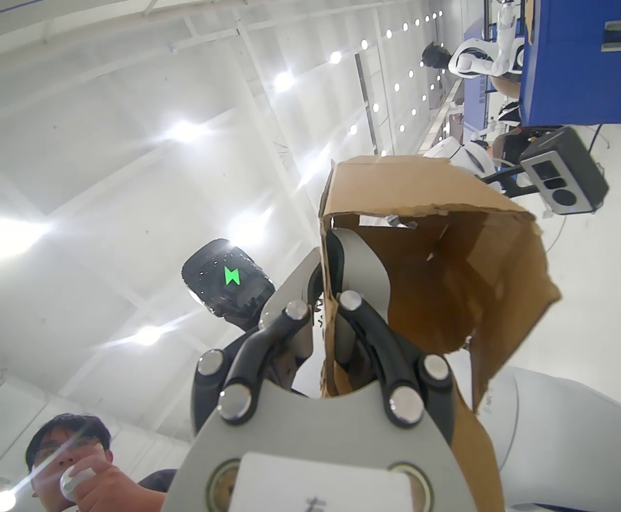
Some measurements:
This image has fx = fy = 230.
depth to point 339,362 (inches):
3.6
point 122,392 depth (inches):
132.1
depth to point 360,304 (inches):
3.3
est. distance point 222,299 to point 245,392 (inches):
20.1
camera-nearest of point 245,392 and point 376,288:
point 245,392
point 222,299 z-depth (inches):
20.6
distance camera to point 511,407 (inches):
12.6
